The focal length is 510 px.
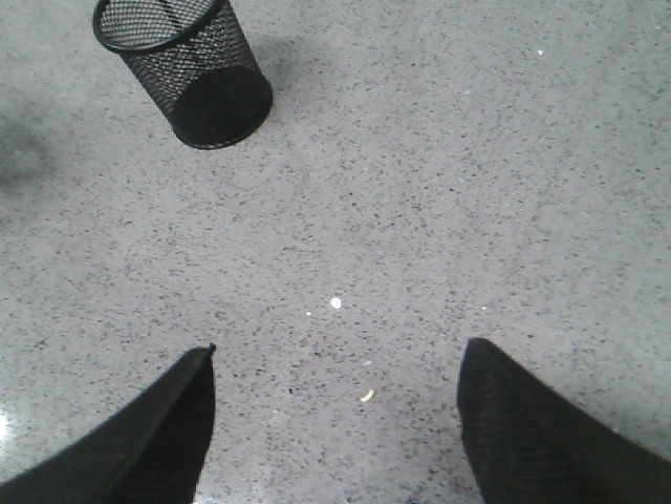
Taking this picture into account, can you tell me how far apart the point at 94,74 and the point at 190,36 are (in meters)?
0.209

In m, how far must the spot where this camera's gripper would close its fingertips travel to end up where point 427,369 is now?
0.166

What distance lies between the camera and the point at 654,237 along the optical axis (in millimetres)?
282

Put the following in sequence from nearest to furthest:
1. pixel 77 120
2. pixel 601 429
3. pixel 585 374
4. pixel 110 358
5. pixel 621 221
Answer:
pixel 601 429 → pixel 585 374 → pixel 621 221 → pixel 110 358 → pixel 77 120

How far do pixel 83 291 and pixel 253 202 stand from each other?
0.416 feet

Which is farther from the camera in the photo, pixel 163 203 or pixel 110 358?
pixel 163 203

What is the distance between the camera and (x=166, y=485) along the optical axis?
8.3 cm

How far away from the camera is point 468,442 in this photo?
111 mm

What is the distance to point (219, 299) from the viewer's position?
32.0cm

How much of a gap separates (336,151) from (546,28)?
0.177 meters

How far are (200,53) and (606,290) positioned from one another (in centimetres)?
26.8

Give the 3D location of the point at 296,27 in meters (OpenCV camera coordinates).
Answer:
(-0.036, -0.178, 0.432)

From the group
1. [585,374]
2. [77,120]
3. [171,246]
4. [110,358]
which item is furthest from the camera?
[77,120]

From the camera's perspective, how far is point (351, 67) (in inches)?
15.56

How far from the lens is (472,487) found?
0.243 metres

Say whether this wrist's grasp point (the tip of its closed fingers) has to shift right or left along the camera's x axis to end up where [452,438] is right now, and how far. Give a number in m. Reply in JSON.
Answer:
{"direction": "right", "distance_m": 0.055}

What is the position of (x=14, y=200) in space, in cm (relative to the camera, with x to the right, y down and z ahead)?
(-25.2, -3.2, 40.1)

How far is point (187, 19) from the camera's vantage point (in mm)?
372

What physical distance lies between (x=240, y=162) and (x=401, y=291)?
0.513 ft

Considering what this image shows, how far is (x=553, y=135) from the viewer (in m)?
0.327

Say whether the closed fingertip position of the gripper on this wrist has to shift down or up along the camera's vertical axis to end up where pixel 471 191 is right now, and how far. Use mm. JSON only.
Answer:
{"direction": "up", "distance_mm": 62}

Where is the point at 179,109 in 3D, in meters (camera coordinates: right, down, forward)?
(-0.109, -0.089, 0.352)

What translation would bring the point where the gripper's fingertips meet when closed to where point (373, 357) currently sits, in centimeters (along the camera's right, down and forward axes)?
(1.8, 3.2, 16.5)

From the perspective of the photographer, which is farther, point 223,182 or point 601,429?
point 223,182

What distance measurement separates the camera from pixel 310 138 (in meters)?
0.369

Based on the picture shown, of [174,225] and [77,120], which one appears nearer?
[174,225]

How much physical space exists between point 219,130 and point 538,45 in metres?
0.235
